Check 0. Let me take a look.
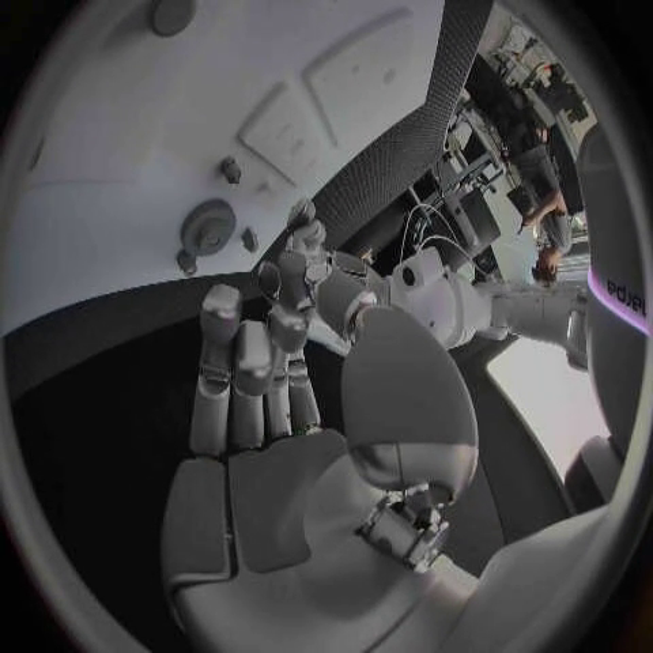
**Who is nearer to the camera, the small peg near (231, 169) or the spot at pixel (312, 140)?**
The small peg near (231, 169).

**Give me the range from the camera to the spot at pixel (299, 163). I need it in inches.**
6.9 inches.

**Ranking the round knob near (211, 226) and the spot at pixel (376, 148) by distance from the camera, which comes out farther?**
The spot at pixel (376, 148).

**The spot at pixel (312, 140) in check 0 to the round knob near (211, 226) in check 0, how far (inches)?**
4.9 inches.

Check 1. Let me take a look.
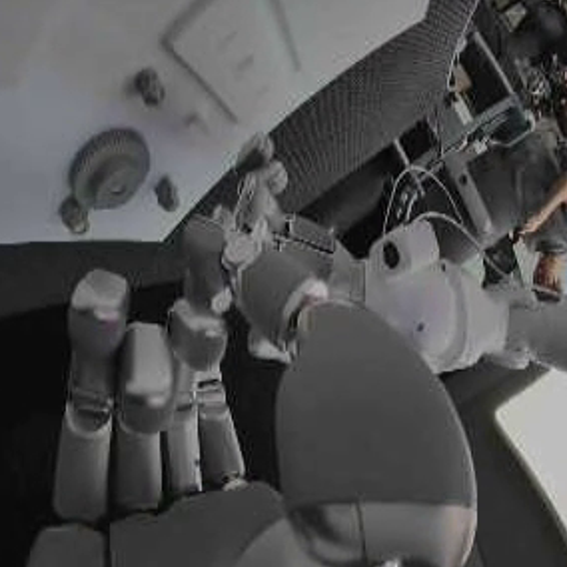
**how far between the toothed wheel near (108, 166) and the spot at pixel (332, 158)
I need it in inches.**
16.8 inches.

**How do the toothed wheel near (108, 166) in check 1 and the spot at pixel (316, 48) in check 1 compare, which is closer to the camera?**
The toothed wheel near (108, 166) in check 1.

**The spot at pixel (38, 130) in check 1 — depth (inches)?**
4.1 inches.

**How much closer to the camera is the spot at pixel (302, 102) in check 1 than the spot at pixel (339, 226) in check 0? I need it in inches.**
8.1 inches.

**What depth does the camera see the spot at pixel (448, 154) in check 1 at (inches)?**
42.4 inches.

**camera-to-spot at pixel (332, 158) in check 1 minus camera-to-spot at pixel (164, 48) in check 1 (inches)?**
14.7 inches.

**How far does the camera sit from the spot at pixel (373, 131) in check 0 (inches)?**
7.7 inches.

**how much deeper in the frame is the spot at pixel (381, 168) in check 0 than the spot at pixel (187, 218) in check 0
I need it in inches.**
6.8 inches.

